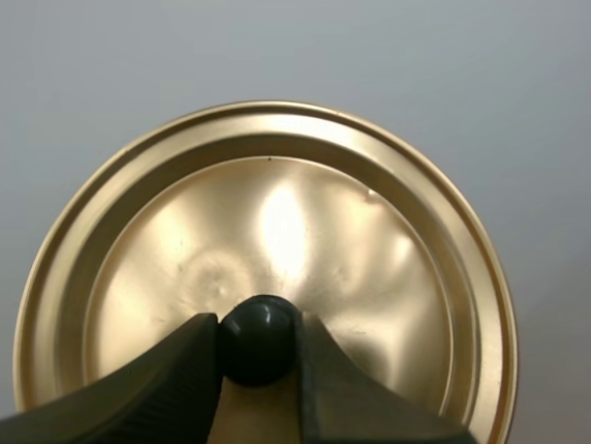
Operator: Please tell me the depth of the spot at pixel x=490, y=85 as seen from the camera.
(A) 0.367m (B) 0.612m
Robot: A
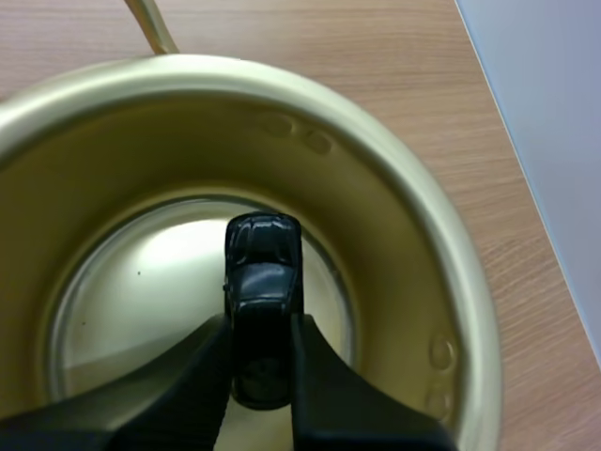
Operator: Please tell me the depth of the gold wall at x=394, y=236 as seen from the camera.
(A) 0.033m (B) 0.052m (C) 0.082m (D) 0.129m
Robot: D
